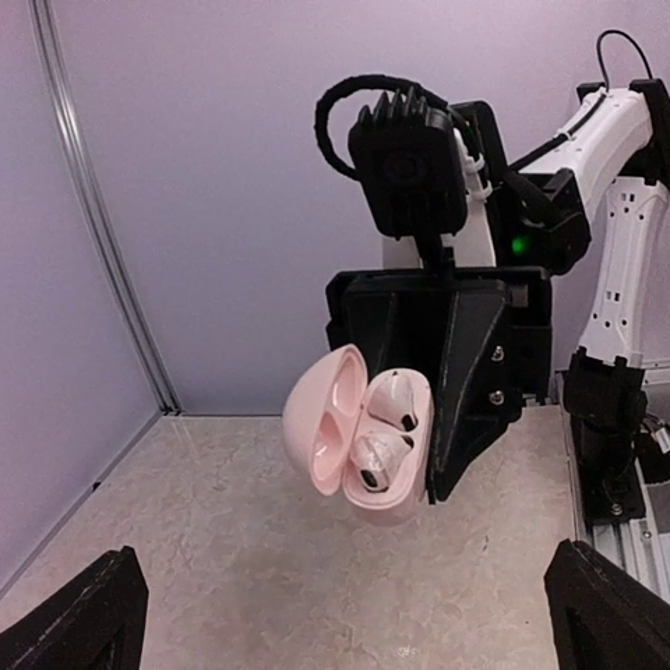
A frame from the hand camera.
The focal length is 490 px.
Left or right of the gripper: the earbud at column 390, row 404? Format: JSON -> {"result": "right"}
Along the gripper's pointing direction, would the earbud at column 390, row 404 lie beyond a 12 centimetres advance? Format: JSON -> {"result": false}
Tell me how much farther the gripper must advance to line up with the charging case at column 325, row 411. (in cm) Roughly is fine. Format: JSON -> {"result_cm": 5}
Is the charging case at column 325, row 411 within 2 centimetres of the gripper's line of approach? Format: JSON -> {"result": true}
